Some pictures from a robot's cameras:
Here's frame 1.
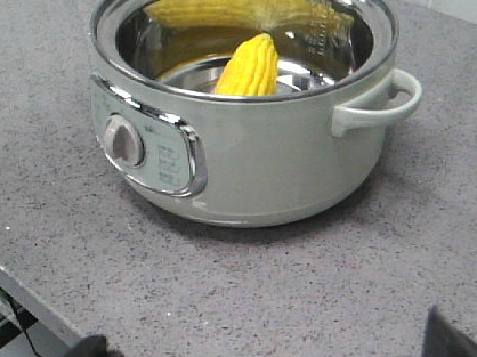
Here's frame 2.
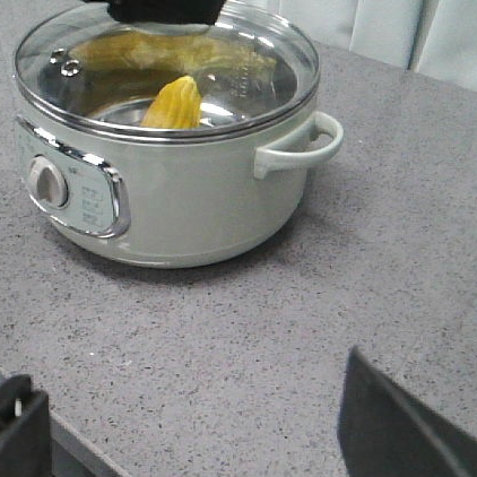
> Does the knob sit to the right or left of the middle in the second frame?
left
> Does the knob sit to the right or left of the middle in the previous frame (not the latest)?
left
